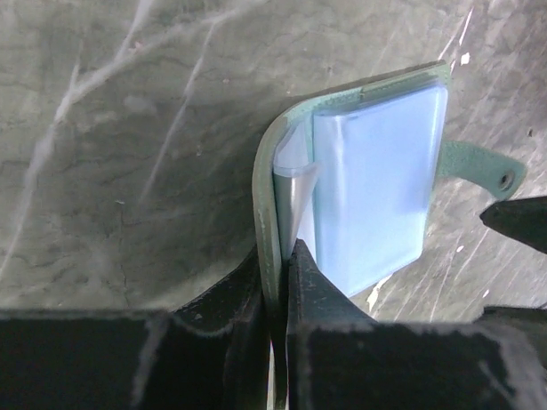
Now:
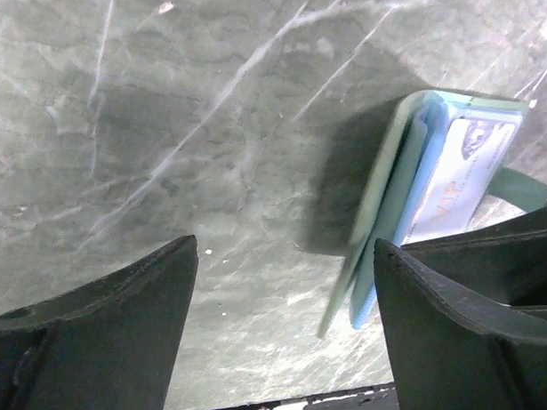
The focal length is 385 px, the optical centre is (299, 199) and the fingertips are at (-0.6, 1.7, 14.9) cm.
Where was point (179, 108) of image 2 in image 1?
out of view
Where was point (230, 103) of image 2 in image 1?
[38, 217]
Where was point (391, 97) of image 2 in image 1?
[268, 124]
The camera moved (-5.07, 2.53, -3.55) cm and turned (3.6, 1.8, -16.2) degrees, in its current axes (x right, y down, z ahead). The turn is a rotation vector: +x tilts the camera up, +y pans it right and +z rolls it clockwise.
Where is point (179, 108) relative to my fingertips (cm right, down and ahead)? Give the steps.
Match in image 1: out of view, so can't triangulate
Depth ≈ 13.2 cm
Right of the camera = (x - centre x) · depth / focal length = (179 - 299) · 13.2 / 385 = -4.1 cm
Down from the camera = (y - centre y) · depth / focal length = (108 - 199) · 13.2 / 385 = -3.1 cm
From the fingertips = (right, down, depth) - fingertips = (-4.1, -3.1, 13.2) - (-0.6, 1.7, 14.9) = (-3.5, -4.8, -1.7) cm
Is that point where the fingertips would close? no
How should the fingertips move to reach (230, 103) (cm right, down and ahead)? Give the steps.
Match in image 1: (38, 217)
Lens distortion: small
Without the rotation = (38, 217) rotated by (-3.6, -1.8, 16.2) degrees = (22, 165)
Parallax in x = 22 - 230 = -208 px
Pixels from centre = 22 - 299 = -277 px
Depth = (focal length · move right - pixels from centre · move ahead) / parallax = (385 · (-5.07) - (-277) · (-3.55)) / (-208) = (-1951.95 - 983.35) / (-208) = -2935.3 / (-208) = 14.1 cm
Right of the camera = (x - centre x) · depth / focal length = (230 - 299) · 14.1 / 385 = -2.5 cm
Down from the camera = (y - centre y) · depth / focal length = (103 - 199) · 14.1 / 385 = -3.5 cm
From the fingertips = (right, down, depth) - fingertips = (-2.5, -3.5, 14.1) - (-0.6, 1.7, 14.9) = (-1.9, -5.2, -0.8) cm
Is that point where the fingertips would close? no
